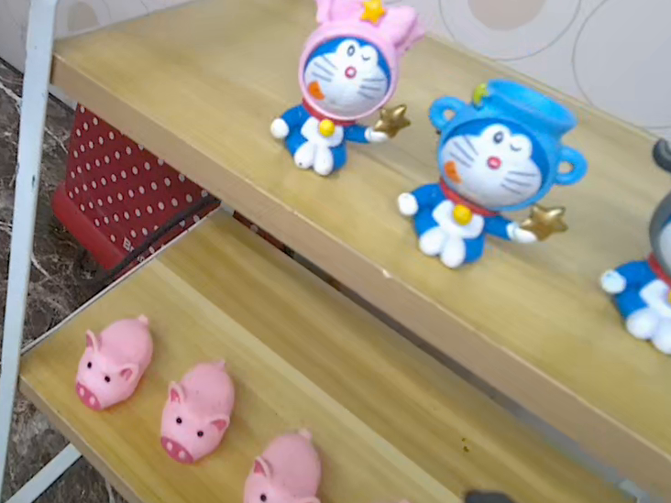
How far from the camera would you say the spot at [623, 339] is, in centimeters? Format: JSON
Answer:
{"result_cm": 19.2}
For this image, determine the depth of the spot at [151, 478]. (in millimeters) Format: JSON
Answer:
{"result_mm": 292}
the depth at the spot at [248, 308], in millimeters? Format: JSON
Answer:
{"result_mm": 393}
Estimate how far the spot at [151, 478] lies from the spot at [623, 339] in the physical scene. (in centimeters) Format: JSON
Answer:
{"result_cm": 20.4}
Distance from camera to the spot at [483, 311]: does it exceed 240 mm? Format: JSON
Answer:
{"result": false}
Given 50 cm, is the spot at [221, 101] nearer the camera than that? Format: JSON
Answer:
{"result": true}
